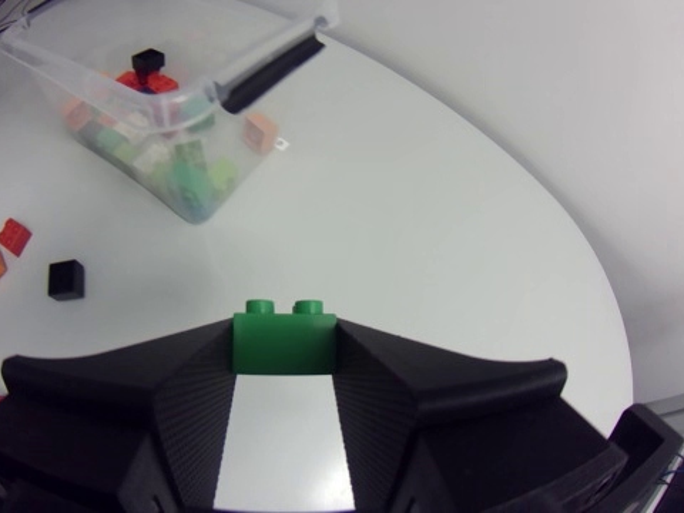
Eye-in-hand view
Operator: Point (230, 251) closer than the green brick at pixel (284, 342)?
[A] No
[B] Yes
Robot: [A] No
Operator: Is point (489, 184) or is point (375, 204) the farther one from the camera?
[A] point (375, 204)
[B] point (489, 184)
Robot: [B] point (489, 184)
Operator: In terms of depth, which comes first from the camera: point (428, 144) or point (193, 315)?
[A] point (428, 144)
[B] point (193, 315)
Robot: [B] point (193, 315)
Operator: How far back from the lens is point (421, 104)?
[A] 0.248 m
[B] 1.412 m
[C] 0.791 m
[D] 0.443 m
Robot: [D] 0.443 m
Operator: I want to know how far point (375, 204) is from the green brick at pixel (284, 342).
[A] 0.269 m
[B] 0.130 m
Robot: [A] 0.269 m
